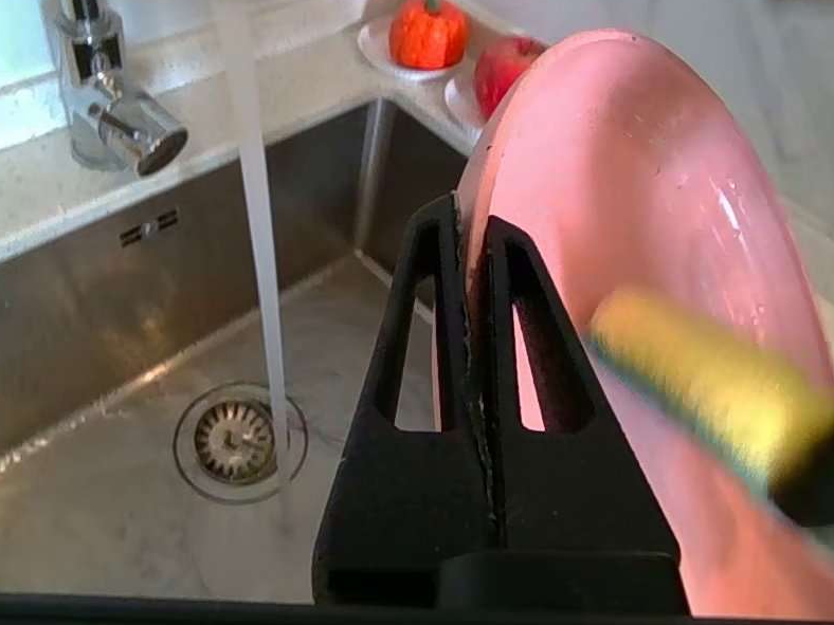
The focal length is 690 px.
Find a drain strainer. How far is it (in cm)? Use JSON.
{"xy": [228, 453], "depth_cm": 65.1}
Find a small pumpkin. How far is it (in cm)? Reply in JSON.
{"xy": [430, 28], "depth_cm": 64.4}
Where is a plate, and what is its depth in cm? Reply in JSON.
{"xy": [374, 38], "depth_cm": 69.8}
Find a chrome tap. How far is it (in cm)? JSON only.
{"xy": [128, 133], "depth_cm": 44.4}
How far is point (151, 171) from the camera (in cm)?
49.0
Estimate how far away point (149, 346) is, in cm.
65.4
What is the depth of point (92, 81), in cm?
46.8
